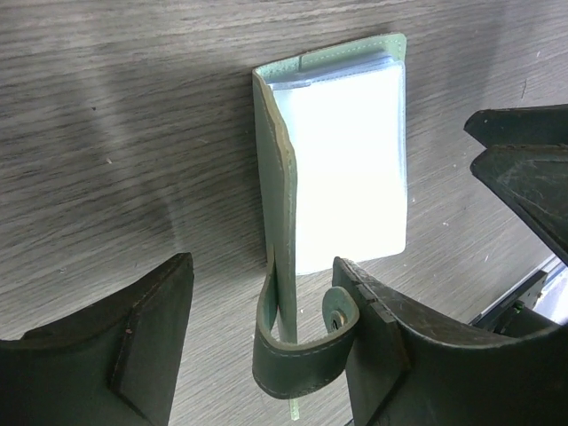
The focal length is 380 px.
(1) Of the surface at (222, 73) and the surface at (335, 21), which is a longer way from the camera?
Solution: The surface at (335, 21).
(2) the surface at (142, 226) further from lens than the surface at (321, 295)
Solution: No.
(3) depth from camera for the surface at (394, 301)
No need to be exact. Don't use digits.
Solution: Ninety-six millimetres.
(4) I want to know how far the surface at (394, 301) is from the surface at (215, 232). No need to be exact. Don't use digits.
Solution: Ninety-two millimetres.
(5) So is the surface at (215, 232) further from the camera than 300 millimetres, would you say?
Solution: No.
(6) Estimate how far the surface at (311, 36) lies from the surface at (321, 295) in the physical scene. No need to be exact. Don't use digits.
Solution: One hundred forty-six millimetres.
